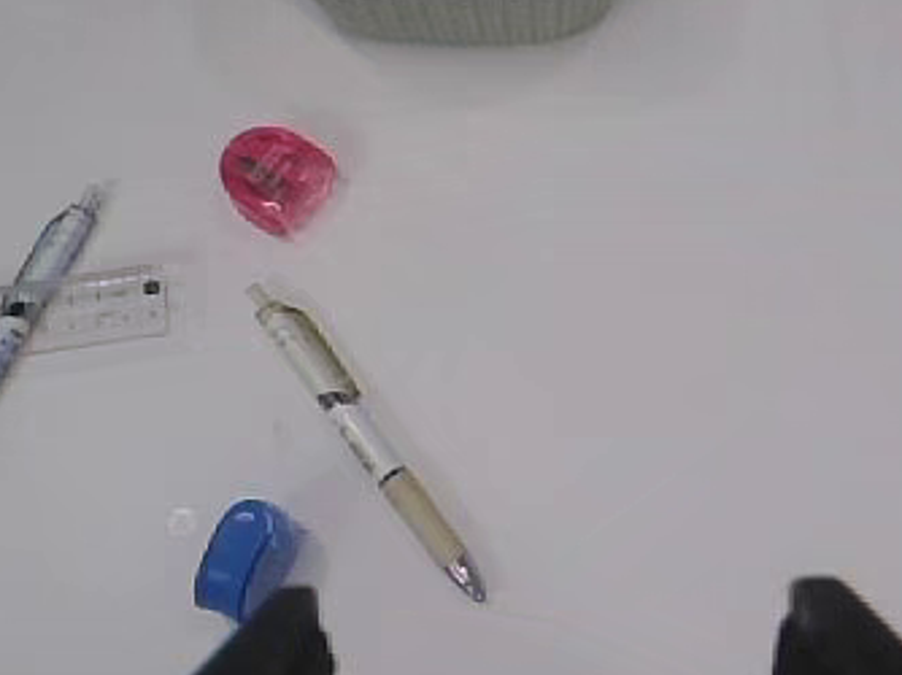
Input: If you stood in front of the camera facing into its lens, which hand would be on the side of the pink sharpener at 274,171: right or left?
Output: right
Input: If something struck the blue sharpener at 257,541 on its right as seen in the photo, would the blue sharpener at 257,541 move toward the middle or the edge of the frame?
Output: the edge
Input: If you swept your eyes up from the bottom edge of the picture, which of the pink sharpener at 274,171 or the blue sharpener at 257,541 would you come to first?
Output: the blue sharpener
